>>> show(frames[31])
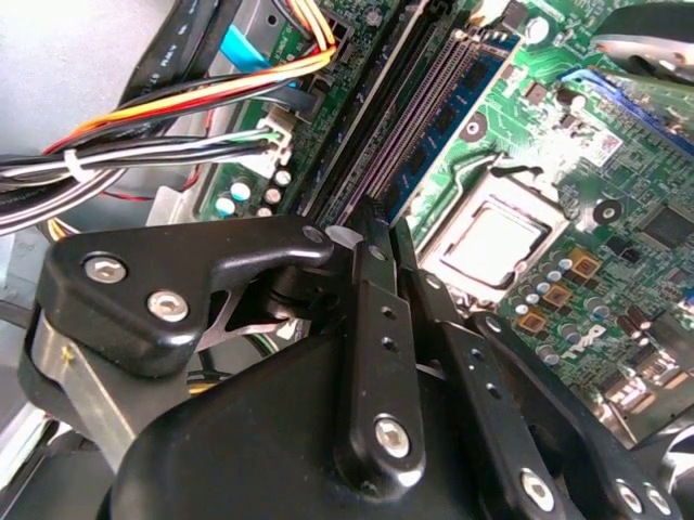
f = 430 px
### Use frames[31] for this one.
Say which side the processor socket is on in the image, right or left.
right

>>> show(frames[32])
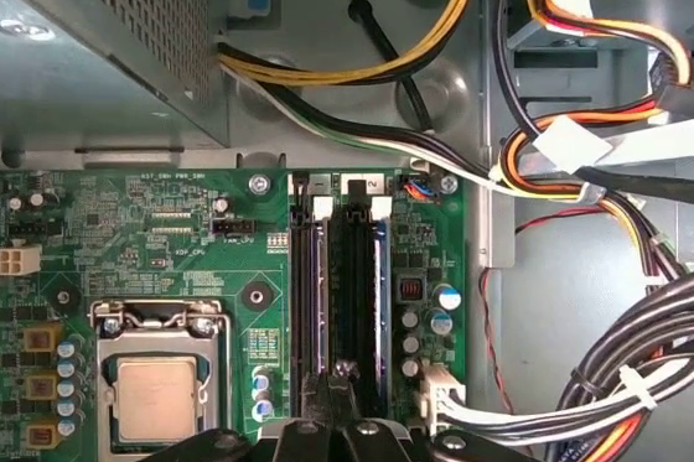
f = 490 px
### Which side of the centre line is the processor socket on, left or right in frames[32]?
left

